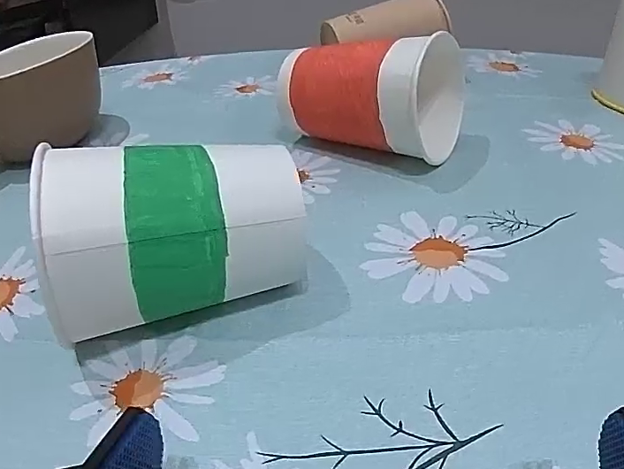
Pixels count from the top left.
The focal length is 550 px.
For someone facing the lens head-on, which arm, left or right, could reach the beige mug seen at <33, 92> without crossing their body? right
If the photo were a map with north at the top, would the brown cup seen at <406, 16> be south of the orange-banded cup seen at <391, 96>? no
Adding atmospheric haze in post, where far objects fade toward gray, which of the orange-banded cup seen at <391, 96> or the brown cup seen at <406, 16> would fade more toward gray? the brown cup
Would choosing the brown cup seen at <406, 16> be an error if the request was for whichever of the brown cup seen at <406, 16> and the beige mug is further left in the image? yes
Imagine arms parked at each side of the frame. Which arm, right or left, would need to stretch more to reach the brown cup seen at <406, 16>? left
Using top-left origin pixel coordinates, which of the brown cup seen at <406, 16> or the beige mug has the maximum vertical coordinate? the beige mug
